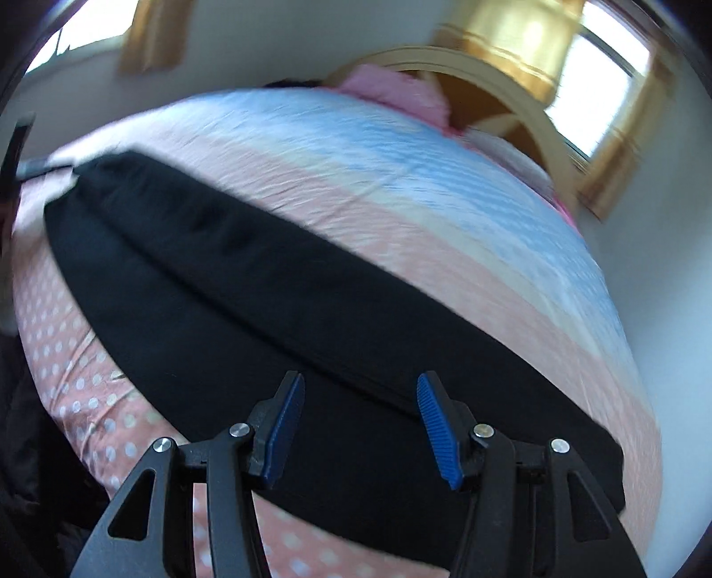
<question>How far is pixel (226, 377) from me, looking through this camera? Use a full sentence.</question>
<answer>From where the picture was taken, pixel (226, 377) is about 16 cm away.</answer>
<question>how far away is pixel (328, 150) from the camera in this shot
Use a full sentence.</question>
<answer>Looking through the camera, pixel (328, 150) is about 48 cm away.</answer>
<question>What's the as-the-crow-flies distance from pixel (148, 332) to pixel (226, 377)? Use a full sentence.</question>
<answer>Between pixel (148, 332) and pixel (226, 377), the distance is 8 cm.</answer>
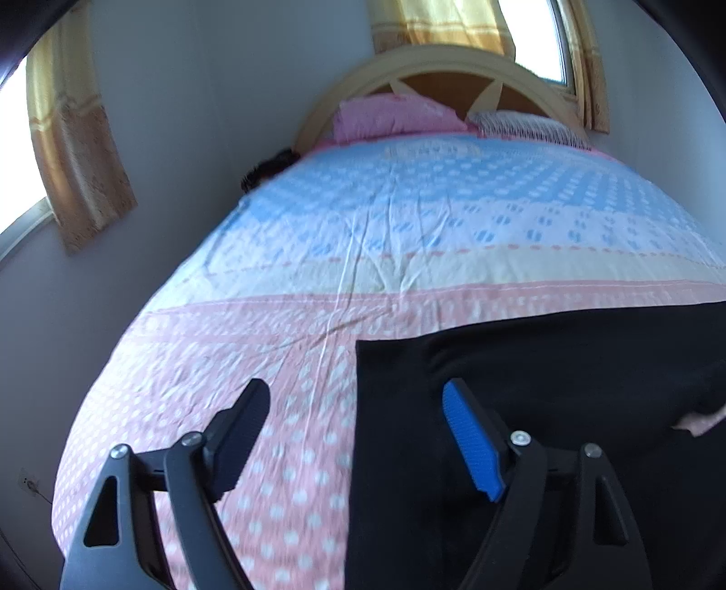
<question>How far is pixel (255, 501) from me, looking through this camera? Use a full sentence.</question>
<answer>From where the picture was taken, pixel (255, 501) is about 14 cm away.</answer>
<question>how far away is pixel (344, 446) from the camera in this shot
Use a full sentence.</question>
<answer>Looking through the camera, pixel (344, 446) is about 17 cm away.</answer>
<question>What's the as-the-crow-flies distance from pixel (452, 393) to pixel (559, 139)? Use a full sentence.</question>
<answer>Between pixel (452, 393) and pixel (559, 139), the distance is 152 cm.</answer>
